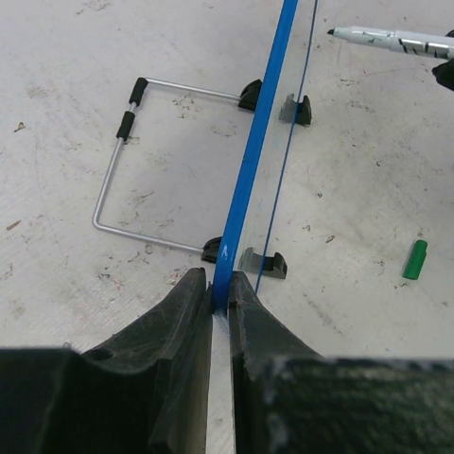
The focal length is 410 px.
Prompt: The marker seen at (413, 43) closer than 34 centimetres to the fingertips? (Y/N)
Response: Y

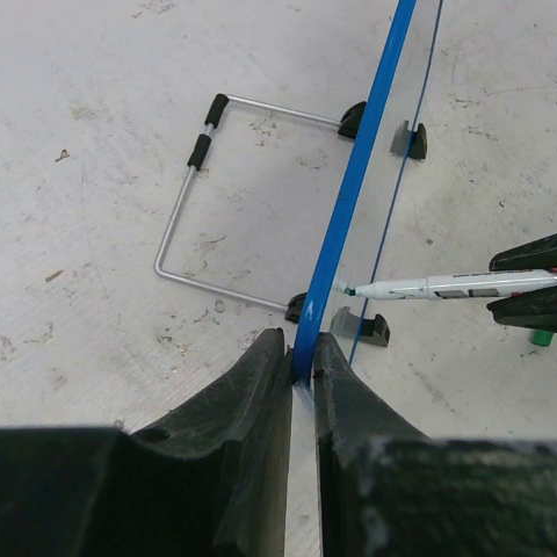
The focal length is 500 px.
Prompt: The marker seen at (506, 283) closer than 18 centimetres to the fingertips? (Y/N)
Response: Y

